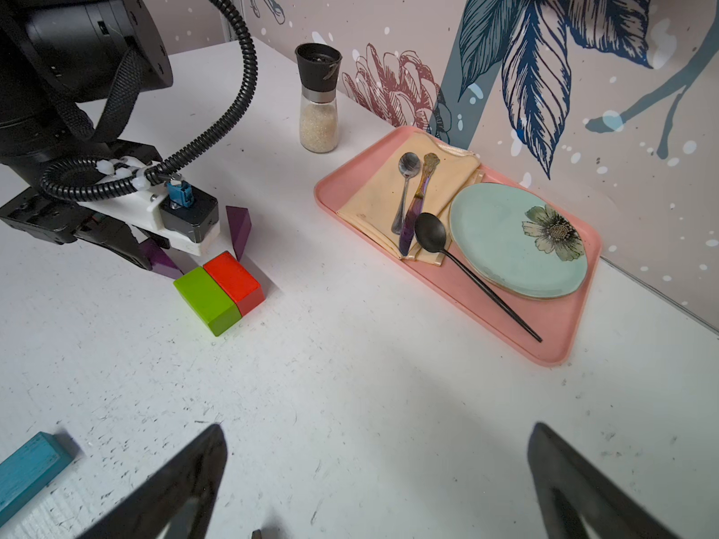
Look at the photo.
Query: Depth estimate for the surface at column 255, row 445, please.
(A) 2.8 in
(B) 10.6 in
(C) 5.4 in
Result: (B) 10.6 in
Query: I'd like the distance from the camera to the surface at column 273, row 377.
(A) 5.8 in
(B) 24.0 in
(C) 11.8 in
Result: (C) 11.8 in
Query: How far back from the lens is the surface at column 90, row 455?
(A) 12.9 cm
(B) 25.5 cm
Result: (B) 25.5 cm
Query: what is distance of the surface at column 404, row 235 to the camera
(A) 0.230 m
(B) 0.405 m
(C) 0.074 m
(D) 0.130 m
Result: (B) 0.405 m
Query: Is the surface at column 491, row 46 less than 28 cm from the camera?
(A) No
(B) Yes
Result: (A) No
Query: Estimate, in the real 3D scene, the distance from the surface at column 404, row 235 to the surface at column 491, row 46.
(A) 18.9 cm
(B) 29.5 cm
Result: (B) 29.5 cm
